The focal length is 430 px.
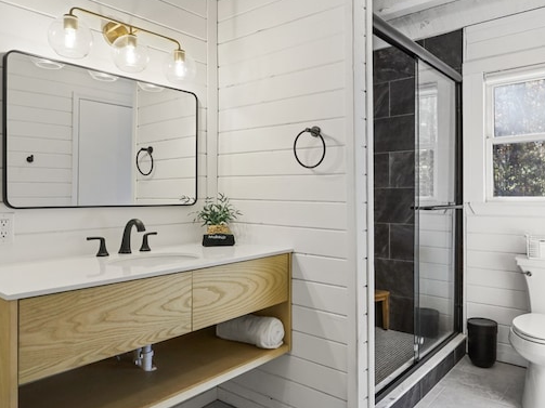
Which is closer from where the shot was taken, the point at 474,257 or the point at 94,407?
the point at 94,407

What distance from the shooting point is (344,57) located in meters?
1.88

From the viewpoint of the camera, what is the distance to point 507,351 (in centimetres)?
293

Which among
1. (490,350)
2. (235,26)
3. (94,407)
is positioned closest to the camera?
(94,407)

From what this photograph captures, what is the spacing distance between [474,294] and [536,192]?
33.0 inches

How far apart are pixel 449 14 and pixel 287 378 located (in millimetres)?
2726

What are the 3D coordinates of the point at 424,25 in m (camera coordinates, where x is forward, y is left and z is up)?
(3.24, -1.16, 1.36)

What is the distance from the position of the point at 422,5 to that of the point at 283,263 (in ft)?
7.31

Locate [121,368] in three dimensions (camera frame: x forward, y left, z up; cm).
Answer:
(184, 62, -68)

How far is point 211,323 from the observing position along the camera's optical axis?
1.70 meters

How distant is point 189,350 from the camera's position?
2.05m

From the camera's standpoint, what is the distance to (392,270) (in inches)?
116

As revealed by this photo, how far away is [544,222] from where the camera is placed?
2762 mm

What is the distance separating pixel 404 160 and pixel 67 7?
6.57ft

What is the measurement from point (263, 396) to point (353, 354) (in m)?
0.61

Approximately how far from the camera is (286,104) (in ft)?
6.84

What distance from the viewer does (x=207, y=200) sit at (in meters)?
2.36

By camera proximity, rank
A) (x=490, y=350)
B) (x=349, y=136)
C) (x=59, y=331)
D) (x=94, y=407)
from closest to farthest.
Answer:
1. (x=59, y=331)
2. (x=94, y=407)
3. (x=349, y=136)
4. (x=490, y=350)

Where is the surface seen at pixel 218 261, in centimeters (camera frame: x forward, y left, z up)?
(172, 21, -23)

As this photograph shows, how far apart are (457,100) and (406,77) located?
24.8 inches

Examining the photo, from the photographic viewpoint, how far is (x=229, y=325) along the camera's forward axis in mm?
2117

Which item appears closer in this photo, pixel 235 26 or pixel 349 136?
pixel 349 136

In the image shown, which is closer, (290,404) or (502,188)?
(290,404)
